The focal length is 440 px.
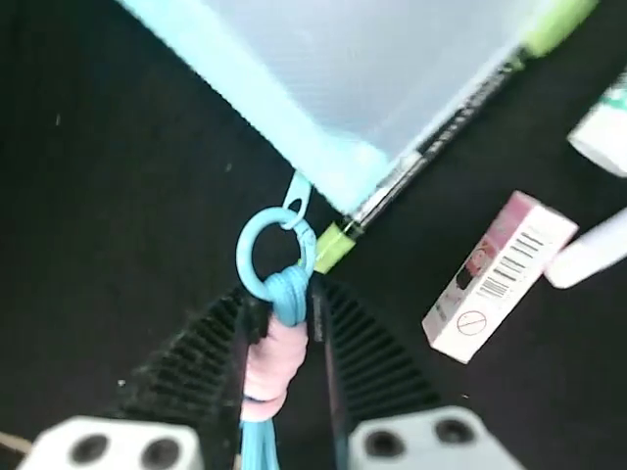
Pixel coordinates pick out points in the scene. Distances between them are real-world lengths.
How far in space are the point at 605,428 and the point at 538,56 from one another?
16.0 centimetres

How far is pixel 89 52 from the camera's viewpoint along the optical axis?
13.7cm

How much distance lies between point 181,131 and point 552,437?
197mm

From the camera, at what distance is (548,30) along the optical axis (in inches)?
4.92

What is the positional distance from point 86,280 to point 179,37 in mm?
93

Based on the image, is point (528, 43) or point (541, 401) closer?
point (528, 43)

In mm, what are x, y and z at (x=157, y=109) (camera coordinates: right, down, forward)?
(-48, -38, 143)

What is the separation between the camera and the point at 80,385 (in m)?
0.18

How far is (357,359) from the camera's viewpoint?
3.87 inches

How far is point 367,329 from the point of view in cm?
10.7

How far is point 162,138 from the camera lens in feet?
0.48

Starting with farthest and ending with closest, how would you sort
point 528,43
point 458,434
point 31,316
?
point 31,316
point 528,43
point 458,434

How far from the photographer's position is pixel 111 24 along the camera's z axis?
134 mm

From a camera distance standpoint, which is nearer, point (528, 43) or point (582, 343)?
point (528, 43)

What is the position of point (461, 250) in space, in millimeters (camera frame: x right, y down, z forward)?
(56, 8, 161)

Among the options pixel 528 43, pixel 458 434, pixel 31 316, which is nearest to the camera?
pixel 458 434

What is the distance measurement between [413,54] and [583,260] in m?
0.09

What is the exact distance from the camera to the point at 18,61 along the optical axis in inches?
5.42

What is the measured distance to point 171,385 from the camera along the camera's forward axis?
90 millimetres

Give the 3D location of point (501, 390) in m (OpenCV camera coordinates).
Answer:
(0.080, 0.066, 0.184)

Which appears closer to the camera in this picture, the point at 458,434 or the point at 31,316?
the point at 458,434

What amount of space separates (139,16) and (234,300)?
0.09m

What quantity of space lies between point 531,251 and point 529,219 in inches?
0.42
